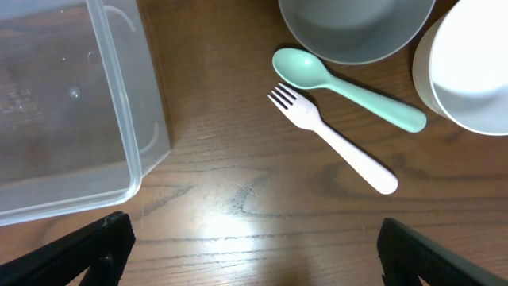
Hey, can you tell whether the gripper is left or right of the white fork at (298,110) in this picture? left
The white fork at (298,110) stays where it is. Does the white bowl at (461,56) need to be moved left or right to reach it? left
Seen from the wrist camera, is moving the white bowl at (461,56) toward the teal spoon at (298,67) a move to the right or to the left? left
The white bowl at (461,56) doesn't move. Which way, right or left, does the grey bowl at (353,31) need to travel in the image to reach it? right
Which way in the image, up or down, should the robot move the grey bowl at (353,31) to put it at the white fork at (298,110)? down
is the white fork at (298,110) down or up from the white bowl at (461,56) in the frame down
